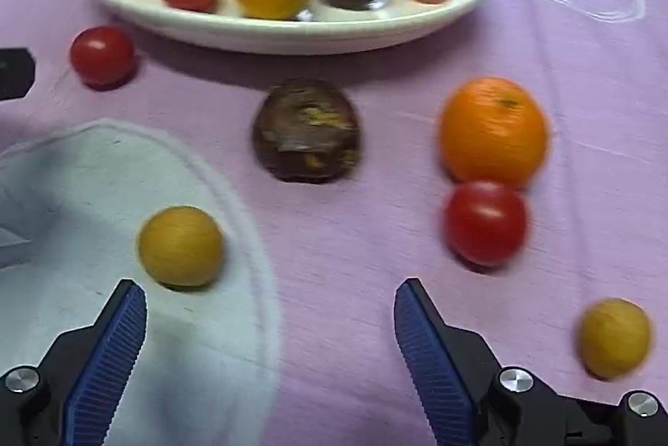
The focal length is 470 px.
To pick up the small yellow fruit at pixel [178, 241], how wide is it across, in inches? Answer in JSON.
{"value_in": 1.1}
Please report the distance between the lens and the small yellow fruit at pixel [178, 241]. Answer in inches. Answer in JSON.
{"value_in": 5.4}
I'd like the distance from the camera to the red tomato at pixel [486, 214]. Answer in inches. Answer in JSON.
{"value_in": 5.5}
